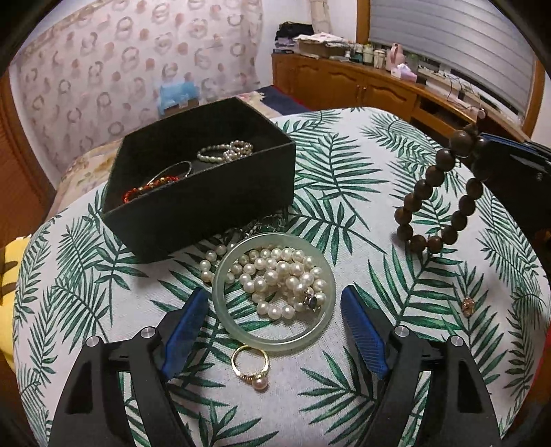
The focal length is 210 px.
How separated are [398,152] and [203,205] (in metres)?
0.239

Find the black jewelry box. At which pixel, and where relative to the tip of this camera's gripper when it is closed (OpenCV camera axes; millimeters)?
(203, 203), offset (-43, -54, -8)

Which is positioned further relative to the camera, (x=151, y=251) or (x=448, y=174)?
(x=448, y=174)

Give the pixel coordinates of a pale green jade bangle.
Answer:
[227,323]

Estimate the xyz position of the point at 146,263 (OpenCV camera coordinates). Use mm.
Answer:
(-98, 22, 139)

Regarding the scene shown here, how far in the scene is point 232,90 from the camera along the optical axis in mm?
1655

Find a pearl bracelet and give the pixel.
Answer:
(224, 153)

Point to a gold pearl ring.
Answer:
(251,366)

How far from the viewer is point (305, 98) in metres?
1.565

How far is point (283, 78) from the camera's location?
1.652 metres

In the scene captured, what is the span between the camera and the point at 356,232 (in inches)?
5.93

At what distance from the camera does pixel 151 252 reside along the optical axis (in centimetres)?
13.2

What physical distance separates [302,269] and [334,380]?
6.8cm

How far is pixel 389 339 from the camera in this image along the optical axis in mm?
68

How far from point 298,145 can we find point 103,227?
0.228m

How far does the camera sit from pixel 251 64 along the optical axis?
1.536 metres

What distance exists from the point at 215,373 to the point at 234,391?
0.015 meters

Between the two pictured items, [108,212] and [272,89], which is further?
[272,89]

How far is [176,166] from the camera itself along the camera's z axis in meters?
0.179

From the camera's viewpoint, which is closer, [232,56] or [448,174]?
[448,174]

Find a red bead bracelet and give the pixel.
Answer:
[151, 185]

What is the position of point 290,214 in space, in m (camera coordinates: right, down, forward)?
(0.012, -0.015, 0.162)

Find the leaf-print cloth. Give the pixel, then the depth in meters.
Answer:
[344, 193], 0.176 meters
